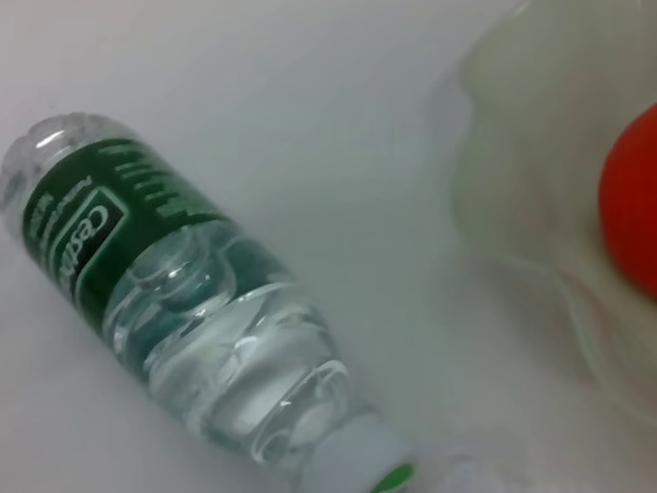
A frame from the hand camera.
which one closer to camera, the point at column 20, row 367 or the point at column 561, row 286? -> point at column 561, row 286
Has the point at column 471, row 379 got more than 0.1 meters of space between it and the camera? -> Yes.
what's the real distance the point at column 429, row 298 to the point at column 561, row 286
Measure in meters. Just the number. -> 0.076
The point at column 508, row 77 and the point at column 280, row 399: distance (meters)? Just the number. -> 0.142
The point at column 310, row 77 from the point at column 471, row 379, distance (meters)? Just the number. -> 0.168
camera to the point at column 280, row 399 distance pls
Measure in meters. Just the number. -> 0.218
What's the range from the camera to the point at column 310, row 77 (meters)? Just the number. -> 0.365
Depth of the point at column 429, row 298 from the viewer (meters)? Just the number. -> 0.285
